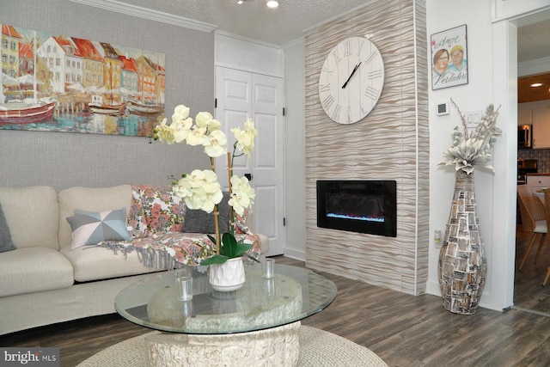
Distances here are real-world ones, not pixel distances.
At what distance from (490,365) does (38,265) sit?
2.71 m

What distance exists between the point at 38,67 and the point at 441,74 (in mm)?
3452

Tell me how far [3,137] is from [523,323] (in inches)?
165

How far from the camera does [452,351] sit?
2229 mm

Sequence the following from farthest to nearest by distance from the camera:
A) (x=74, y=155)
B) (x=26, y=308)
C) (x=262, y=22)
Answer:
(x=262, y=22), (x=74, y=155), (x=26, y=308)

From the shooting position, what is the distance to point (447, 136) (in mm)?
3283

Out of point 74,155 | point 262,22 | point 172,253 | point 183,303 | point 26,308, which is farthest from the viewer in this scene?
point 262,22

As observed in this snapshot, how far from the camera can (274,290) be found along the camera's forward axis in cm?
183

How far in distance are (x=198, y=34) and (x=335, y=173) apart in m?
2.14

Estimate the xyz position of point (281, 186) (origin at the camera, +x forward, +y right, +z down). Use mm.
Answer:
(4953, 83, 33)

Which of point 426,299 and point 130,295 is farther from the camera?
point 426,299

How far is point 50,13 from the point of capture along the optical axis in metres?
3.34

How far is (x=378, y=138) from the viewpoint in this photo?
142 inches

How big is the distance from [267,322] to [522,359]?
1.62 metres

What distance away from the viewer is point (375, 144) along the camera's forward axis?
3.63m

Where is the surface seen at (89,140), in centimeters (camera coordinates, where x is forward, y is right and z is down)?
(354, -171, -40)

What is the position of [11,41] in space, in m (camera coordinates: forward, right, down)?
(3.15, -2.17, -1.17)

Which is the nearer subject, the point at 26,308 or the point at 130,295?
the point at 130,295

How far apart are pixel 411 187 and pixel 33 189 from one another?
3137mm

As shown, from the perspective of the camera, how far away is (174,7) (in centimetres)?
375

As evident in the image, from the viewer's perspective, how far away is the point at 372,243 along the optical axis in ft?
12.0

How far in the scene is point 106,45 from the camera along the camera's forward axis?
11.8 ft
